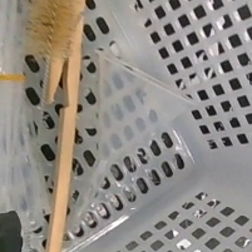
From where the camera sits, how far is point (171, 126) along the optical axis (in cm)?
30.6

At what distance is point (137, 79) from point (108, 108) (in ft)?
0.082

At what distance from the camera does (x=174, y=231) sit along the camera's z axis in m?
0.278

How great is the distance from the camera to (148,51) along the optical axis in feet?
0.975

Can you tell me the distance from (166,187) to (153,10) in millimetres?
106

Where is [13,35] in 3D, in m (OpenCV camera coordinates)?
(-0.060, -0.048, 0.277)

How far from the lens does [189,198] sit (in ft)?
0.968

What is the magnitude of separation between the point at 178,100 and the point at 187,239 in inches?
3.33

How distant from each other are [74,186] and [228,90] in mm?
105

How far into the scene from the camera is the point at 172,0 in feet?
0.871

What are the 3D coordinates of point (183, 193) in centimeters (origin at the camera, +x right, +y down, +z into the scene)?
(3.6, 4.2, 30.1)

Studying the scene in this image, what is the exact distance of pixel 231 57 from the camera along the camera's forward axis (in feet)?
0.818

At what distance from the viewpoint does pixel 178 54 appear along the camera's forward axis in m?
0.280

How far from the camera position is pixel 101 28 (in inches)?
11.82

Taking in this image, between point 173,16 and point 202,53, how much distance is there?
0.025 m

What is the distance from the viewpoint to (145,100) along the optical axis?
301mm

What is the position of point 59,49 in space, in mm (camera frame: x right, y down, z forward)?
(-36, -42, 278)
